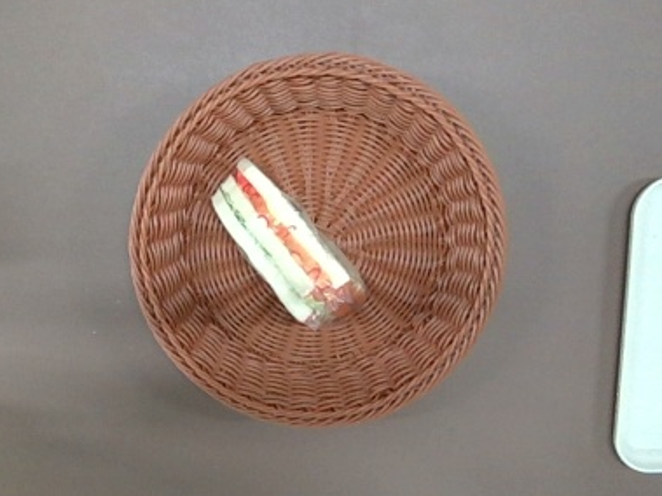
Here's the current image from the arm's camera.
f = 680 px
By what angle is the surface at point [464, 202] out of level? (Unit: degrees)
62 deg
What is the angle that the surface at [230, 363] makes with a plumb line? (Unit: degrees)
38 deg
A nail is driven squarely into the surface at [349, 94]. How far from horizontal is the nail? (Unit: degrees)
27 deg
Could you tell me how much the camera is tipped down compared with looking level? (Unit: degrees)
82 deg
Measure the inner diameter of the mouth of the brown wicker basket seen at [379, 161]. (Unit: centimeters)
27.5 cm
